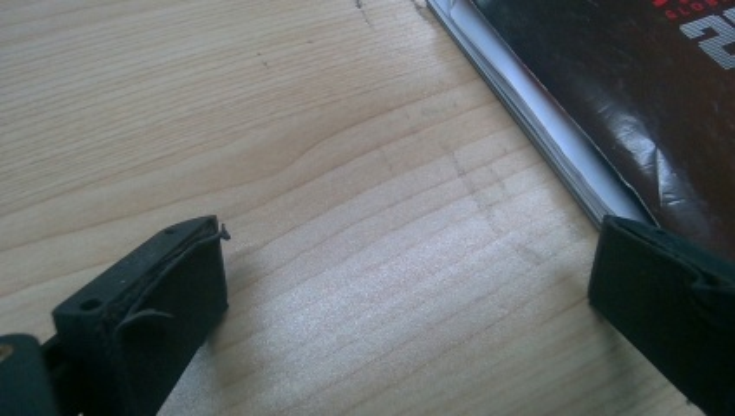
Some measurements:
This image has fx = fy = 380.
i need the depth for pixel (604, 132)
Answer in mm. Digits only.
111
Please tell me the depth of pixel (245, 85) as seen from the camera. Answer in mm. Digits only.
130
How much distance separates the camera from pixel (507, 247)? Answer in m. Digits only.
0.104
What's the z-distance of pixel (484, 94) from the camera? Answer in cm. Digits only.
12.8
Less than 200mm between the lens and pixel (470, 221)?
yes
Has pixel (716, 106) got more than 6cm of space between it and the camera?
yes
